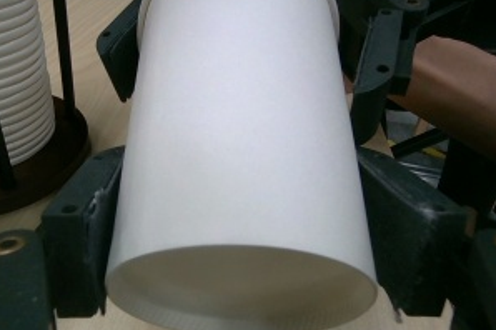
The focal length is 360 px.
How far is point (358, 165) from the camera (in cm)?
8.2
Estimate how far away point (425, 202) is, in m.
0.07
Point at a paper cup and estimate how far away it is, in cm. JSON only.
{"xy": [242, 257], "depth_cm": 5.8}
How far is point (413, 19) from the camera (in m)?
0.11
